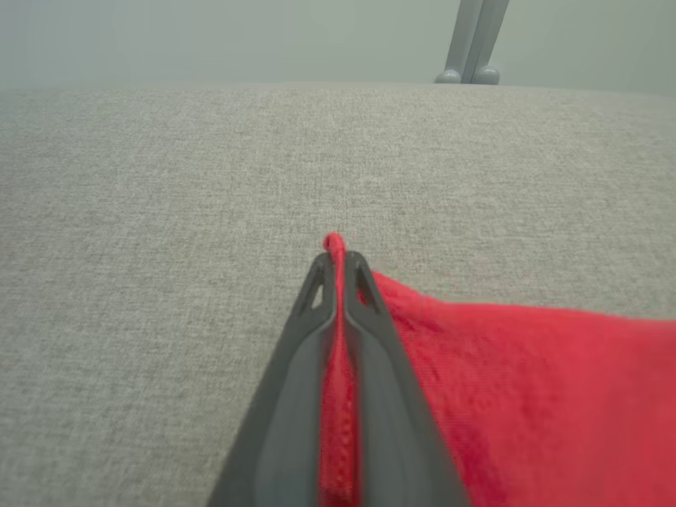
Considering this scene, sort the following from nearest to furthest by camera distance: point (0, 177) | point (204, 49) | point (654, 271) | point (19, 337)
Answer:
point (19, 337), point (654, 271), point (0, 177), point (204, 49)

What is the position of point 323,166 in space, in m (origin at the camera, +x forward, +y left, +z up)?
(0.168, 0.007, 0.042)

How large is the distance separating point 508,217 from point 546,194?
0.089 ft

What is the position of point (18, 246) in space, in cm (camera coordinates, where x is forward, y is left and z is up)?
(13.5, 13.0, 0.3)

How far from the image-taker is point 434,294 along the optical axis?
0.410ft

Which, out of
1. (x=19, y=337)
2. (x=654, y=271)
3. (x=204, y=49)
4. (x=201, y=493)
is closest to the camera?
(x=201, y=493)

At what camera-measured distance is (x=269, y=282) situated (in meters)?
0.126

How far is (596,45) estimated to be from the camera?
504 mm

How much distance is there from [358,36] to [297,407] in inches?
21.14

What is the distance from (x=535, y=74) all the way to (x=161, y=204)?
1.999 ft

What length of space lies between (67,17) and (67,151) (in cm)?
44.4

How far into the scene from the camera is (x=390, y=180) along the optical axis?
0.534 feet

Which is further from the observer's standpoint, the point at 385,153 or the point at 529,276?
the point at 385,153

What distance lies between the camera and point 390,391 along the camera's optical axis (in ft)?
0.212

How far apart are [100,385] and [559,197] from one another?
0.192 m

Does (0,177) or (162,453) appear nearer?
(162,453)

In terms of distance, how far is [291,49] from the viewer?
492 millimetres

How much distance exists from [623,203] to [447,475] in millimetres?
163

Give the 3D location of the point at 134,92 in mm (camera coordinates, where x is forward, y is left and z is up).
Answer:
(221, 134, 106)

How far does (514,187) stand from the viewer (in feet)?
0.530

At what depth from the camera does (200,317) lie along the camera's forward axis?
117mm

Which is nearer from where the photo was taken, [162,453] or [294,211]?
[162,453]

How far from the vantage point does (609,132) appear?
198mm
